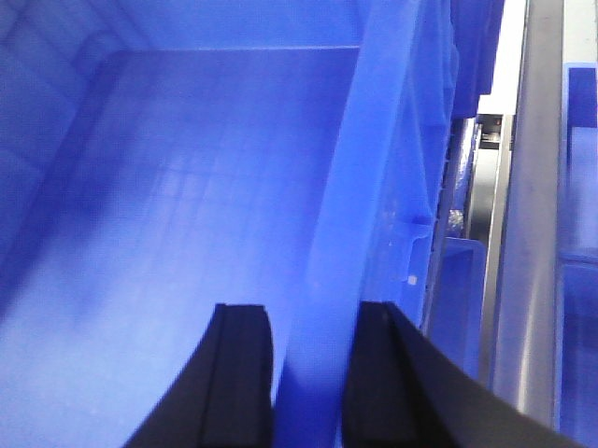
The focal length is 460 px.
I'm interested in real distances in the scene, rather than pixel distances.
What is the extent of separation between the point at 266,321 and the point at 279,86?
10.05 inches

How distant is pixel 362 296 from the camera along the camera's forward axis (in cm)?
11.1

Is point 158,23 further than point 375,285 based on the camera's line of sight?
Yes

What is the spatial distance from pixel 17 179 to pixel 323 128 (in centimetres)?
22.9

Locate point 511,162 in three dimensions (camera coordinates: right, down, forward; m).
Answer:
(0.179, -0.039, 0.390)

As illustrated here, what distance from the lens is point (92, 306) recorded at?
0.30 meters

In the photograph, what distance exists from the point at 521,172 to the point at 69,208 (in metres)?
0.36

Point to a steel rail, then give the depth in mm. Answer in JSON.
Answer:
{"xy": [528, 234], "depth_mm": 346}

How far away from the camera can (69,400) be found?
0.29 meters

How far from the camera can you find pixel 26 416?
0.959 ft

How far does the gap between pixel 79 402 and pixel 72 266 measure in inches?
3.58

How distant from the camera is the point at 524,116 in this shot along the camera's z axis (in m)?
0.40

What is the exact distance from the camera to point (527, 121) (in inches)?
15.65

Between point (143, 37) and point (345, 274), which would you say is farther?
point (143, 37)

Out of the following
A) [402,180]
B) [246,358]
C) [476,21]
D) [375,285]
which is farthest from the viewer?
[476,21]

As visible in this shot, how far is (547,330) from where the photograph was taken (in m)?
0.31

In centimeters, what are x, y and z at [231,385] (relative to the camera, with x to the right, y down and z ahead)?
(-1.2, 3.1, 8.1)

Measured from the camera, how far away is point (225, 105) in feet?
1.11
